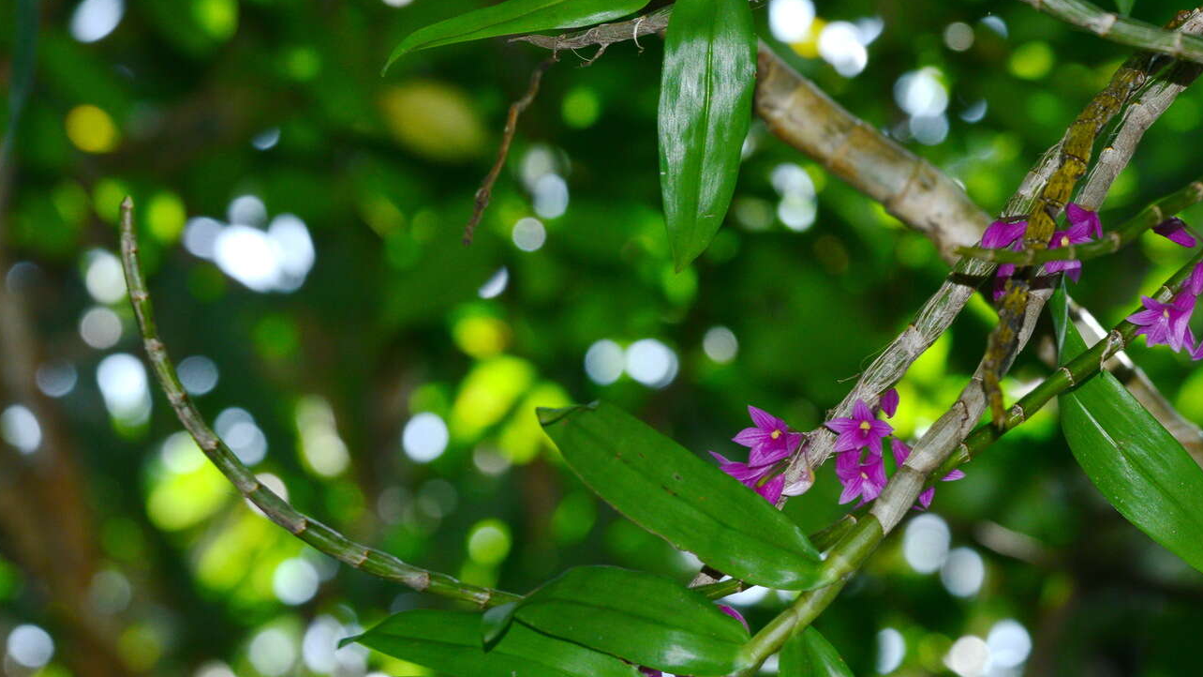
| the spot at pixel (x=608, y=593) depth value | 20 inches |
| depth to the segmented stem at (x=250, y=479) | 20 inches |
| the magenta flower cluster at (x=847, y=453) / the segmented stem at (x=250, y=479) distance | 7 inches |
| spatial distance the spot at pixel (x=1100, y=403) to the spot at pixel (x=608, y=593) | 6 inches |
